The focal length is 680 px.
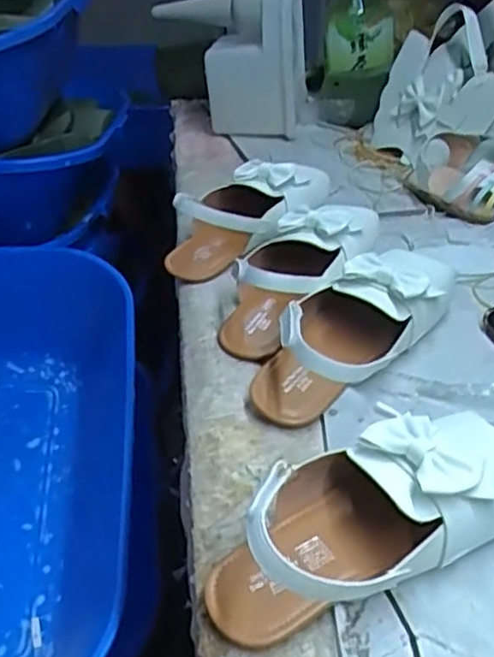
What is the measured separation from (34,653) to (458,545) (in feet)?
1.762

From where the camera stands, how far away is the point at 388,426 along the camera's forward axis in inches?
16.04

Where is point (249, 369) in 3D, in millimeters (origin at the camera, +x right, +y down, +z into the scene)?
(2, 32, 536)

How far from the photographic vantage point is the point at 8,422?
92.4 cm

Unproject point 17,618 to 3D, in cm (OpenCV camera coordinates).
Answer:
(-24.9, 31.4, 75.5)

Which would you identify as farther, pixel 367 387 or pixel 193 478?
pixel 367 387

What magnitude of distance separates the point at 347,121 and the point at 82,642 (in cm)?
68.9

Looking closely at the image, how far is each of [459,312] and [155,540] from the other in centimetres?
42.4

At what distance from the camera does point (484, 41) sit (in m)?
0.731

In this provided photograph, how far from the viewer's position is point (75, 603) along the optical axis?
769mm

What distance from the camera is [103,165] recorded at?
0.964 meters

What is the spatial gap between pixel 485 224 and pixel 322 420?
0.314 meters

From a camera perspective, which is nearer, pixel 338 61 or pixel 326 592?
pixel 326 592

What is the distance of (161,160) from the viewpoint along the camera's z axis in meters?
1.224

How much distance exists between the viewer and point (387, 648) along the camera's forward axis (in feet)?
1.197

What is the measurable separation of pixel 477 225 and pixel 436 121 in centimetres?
14.6

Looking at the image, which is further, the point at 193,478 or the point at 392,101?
the point at 392,101

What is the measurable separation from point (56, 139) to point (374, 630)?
2.545ft

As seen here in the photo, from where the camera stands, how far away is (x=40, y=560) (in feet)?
2.631

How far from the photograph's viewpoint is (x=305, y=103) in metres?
0.880

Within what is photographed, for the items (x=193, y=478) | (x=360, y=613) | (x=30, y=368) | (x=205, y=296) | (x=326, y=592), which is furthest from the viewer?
(x=30, y=368)

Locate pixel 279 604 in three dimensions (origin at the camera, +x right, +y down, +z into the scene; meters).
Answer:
(0.017, 0.148, 0.376)

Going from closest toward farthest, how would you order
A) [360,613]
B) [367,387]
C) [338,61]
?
[360,613]
[367,387]
[338,61]
